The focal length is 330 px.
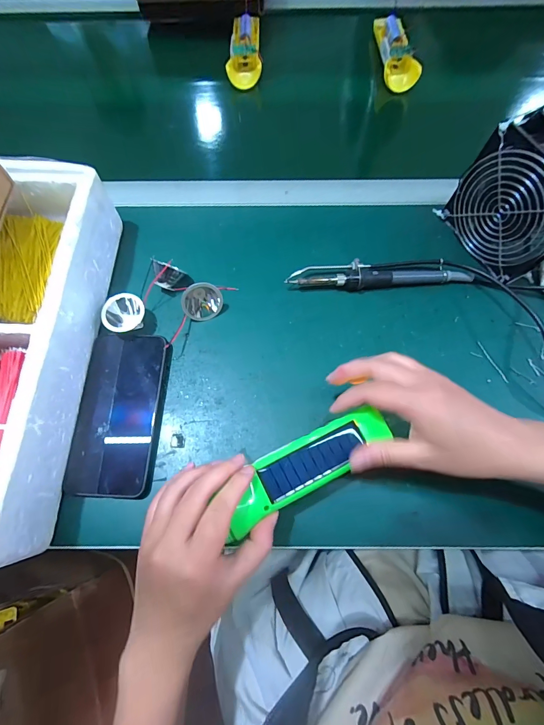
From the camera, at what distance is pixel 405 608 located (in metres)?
0.31

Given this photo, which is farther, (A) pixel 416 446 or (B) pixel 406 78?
(B) pixel 406 78

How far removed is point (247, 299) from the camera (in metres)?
0.39

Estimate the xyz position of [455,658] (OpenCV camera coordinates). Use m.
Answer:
(0.127, 0.205, 0.223)

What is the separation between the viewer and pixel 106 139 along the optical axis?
45.81 inches

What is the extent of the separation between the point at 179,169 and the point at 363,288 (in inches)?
51.95

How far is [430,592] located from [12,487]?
38.5cm

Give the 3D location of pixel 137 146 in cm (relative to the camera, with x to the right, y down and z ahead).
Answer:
(-50.5, -81.0, 123.9)

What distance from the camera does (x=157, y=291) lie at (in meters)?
0.39

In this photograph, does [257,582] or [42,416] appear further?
[257,582]

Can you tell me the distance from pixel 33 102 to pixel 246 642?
1.41 meters

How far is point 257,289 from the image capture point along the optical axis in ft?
1.29

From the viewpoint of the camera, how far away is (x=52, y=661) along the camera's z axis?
371mm

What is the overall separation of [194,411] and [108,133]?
4.211 ft

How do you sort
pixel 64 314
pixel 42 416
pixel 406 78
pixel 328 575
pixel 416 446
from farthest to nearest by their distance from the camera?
pixel 406 78 → pixel 328 575 → pixel 64 314 → pixel 42 416 → pixel 416 446

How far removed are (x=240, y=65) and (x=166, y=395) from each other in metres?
0.54

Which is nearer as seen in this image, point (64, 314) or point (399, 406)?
point (399, 406)

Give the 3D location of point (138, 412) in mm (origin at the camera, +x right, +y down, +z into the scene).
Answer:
(-136, 52, 328)

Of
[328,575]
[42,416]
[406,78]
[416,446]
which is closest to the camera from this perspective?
[416,446]

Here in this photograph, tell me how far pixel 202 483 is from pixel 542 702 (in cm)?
23.6

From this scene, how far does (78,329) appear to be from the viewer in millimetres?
326

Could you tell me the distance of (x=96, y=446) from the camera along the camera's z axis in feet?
1.03

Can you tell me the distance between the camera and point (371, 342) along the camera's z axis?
36.9 centimetres
